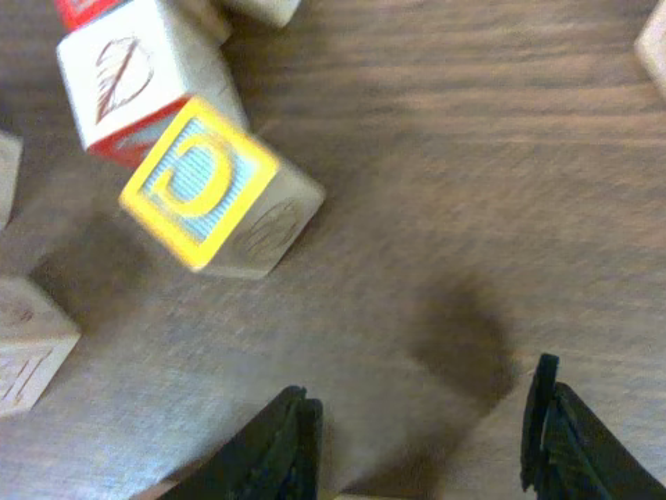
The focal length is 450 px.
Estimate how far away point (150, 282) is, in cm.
13.7
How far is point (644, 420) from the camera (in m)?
0.107
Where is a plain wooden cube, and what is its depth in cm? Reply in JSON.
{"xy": [17, 334], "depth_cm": 12.1}
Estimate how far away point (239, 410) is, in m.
0.127
